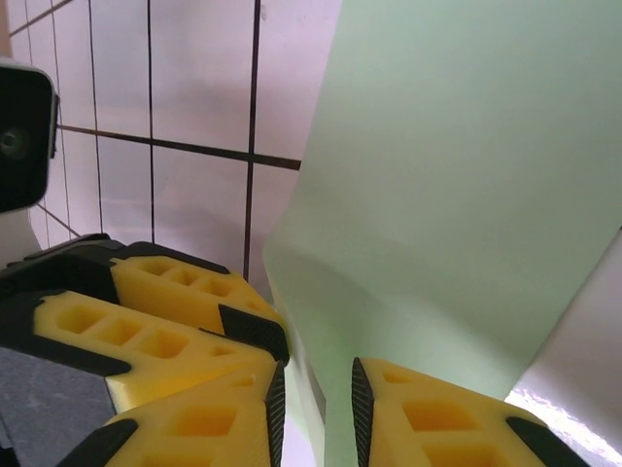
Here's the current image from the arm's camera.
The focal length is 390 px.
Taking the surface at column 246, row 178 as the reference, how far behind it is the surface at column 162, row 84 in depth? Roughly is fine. Along the optical axis, the surface at column 162, row 84 is offset behind the surface at column 246, row 178 by 4 cm.
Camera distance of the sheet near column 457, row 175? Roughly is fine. From where the picture was taken, the sheet near column 457, row 175 is about 10 cm away.
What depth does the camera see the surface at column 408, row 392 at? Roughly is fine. Measured from the camera, the surface at column 408, row 392 is 7 cm away.
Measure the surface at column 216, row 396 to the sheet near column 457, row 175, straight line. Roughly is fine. The sheet near column 457, row 175 lies at a distance from the surface at column 216, row 396 of about 8 cm.
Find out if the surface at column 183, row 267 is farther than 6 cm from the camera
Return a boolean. true
